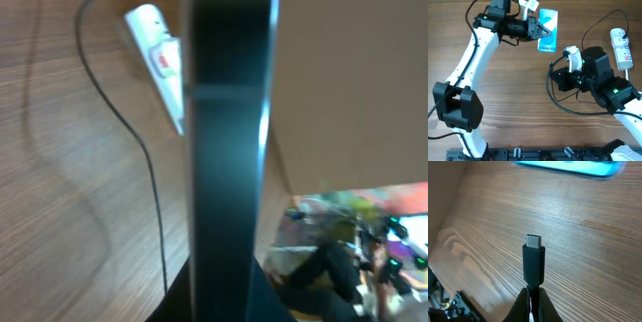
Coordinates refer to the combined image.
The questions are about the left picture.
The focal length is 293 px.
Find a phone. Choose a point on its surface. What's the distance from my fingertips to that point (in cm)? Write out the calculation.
Where the fingertips would meet: pixel (217, 266), depth: about 9.5 cm
Phone: pixel (225, 162), depth: about 5.0 cm
Ahead = object depth - fingertip depth = 5.0 - 9.5 = -4.5 cm
Right of the fingertips: about 0.2 cm
Down from the fingertips: about -3.4 cm
Distance = sqrt(ahead^2 + right^2 + down^2) = sqrt((-4.5)^2 + 0.2^2 + (-3.4)^2) = 5.6 cm
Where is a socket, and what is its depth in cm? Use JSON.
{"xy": [156, 62], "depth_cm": 43.2}
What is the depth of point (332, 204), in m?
2.428
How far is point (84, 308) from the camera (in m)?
0.320
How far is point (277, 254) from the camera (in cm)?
242.6
